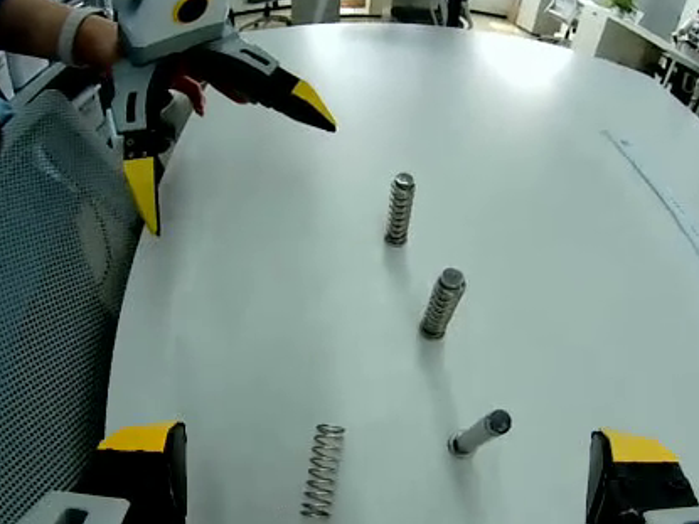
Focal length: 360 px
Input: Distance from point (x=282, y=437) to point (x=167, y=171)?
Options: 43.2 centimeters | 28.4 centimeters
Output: 28.4 centimeters
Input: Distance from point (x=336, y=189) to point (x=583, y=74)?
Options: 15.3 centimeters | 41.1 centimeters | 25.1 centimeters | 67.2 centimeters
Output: 67.2 centimeters
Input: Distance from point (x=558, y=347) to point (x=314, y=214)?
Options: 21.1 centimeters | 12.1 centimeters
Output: 21.1 centimeters
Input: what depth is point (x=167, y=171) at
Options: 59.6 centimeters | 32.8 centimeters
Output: 32.8 centimeters
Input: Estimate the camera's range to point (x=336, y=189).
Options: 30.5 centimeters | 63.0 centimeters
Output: 30.5 centimeters
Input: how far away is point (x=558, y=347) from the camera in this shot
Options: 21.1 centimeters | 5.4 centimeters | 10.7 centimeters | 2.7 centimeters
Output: 21.1 centimeters
